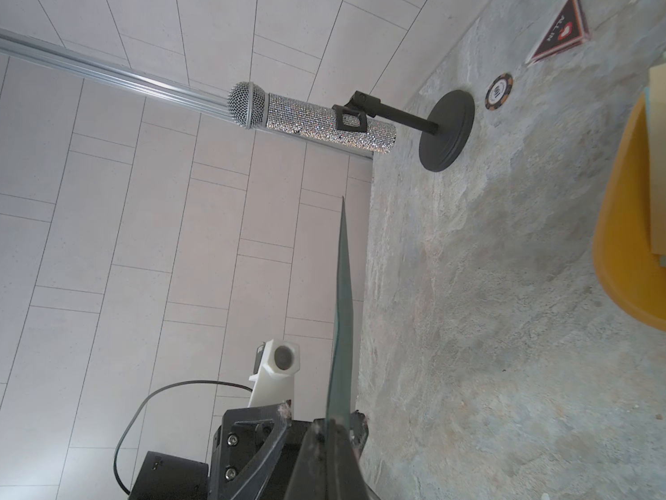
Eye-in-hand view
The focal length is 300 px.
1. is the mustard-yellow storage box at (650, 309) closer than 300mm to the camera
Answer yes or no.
yes
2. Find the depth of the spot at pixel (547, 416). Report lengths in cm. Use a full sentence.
The spot at pixel (547, 416) appears at a camera distance of 28cm.
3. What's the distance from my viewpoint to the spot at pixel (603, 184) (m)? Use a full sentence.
The spot at pixel (603, 184) is at a depth of 0.28m.
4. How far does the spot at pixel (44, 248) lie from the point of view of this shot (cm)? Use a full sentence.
The distance between the lens and the spot at pixel (44, 248) is 61cm.
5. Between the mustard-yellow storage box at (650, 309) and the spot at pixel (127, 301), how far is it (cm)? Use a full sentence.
Going straight from the spot at pixel (127, 301) to the mustard-yellow storage box at (650, 309) covers 78cm.
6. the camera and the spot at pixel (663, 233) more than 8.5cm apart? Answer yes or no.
yes
